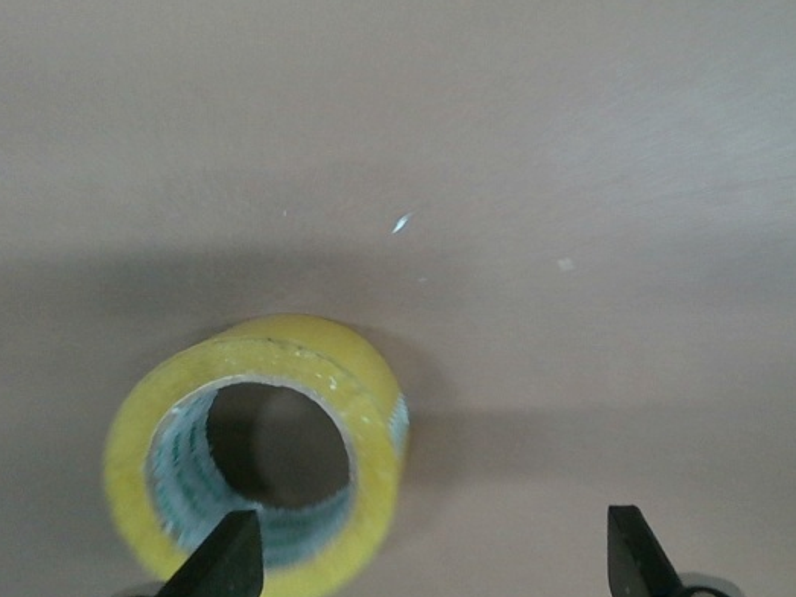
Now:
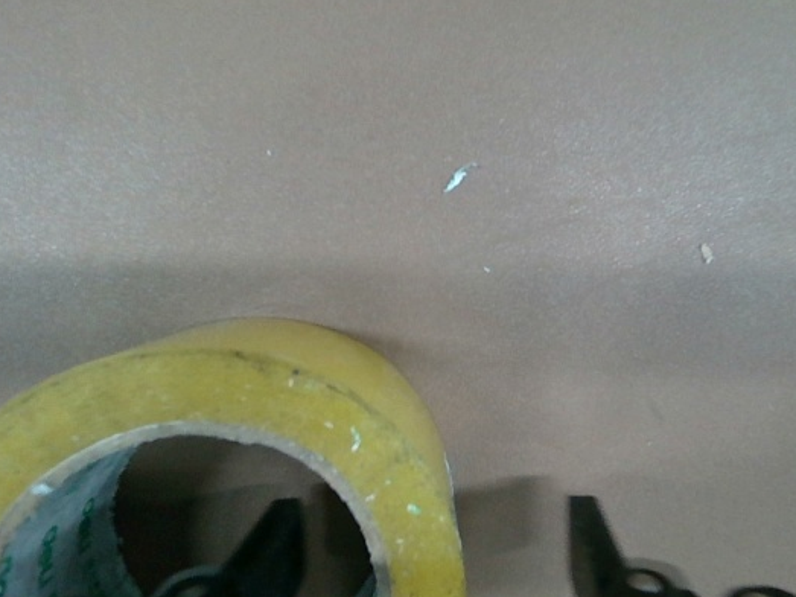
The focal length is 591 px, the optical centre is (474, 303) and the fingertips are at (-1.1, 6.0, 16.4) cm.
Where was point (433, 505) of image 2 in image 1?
[376, 417]
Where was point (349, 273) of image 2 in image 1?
[337, 285]
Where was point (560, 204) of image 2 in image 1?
[467, 237]
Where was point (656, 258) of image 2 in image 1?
[532, 267]
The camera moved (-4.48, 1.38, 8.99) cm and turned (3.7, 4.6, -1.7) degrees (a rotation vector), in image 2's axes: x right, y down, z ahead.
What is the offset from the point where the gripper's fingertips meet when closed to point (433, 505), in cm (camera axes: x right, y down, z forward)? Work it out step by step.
In image 1: (376, 417)
Lens distortion: small
With the camera's turn undone = (376, 417) rotated by (-3.7, -4.6, 1.7) degrees = (321, 456)
Shift in x = 321 - 433 = -112 px
Pixels from centre = 321 - 474 = -153 px
Depth = (focal length * move right - pixels from centre * move ahead) / shift = (591 * (-4.48) - (-153) * 8.99) / (-112) = (-2647.68 - (-1375.47)) / (-112) = -1272.21 / (-112) = 11.4 cm
Right of the camera = (x - centre x) * depth / focal length = (433 - 474) * 11.4 / 591 = -0.8 cm
Down from the camera = (y - centre y) * depth / focal length = (505 - 303) * 11.4 / 591 = 3.9 cm
From the fingertips = (right, down, depth) - fingertips = (-0.8, 3.9, 11.4) - (-1.1, 6.0, 16.4) = (0.3, -2.1, -5.0) cm
Would closing now pinch that exact spot? no
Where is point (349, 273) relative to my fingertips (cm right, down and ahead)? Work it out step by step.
In image 1: (337, 285)
Lens distortion: small
With the camera's turn undone = (337, 285) rotated by (-3.7, -4.6, 1.7) degrees = (286, 318)
Shift in x = 286 - 349 = -63 px
Pixels from centre = 286 - 474 = -188 px
Depth = (focal length * move right - pixels from centre * move ahead) / shift = (591 * (-4.48) - (-188) * 8.99) / (-63) = (-2647.68 - (-1690.12)) / (-63) = -957.56 / (-63) = 15.2 cm
Right of the camera = (x - centre x) * depth / focal length = (349 - 474) * 15.2 / 591 = -3.2 cm
Down from the camera = (y - centre y) * depth / focal length = (273 - 303) * 15.2 / 591 = -0.8 cm
From the fingertips = (right, down, depth) - fingertips = (-3.2, -0.8, 15.2) - (-1.1, 6.0, 16.4) = (-2.1, -6.8, -1.2) cm
Would closing now pinch that exact spot? no
